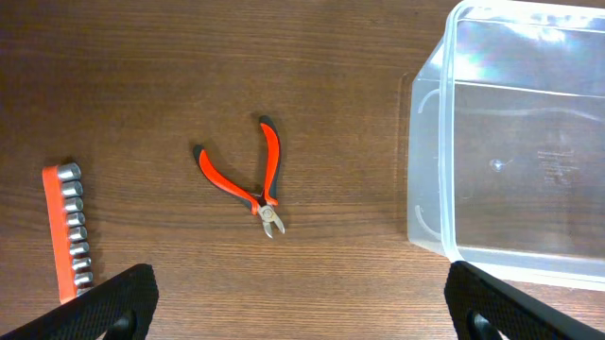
Operator: how far do the fingers have to go forward to get to the orange pliers
Report lengths in centimetres. Leave out the unit.
Robot: 16.4
Operator: Camera view: the container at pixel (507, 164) left or right of the gripper?
Robot: right
Operator: How far forward, along the gripper's axis, is the container from the tips of the jaws (centimetres)? Leave out the unit.
Robot: 19.5
